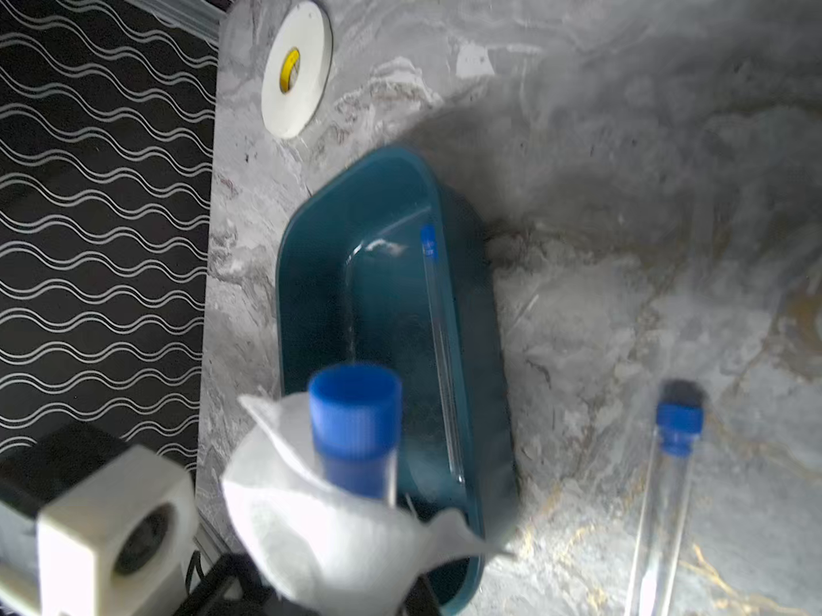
Does moving the white tape roll to where the test tube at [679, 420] is mean moving it farther from the camera or closer to the camera?
Closer
Toward which side edge of the image should the white tape roll be moved to line up with the gripper?
Right
Benchmarked against the test tube, is the teal plastic tray at [349, 274] farther or closer from the viewer's standpoint?
Farther
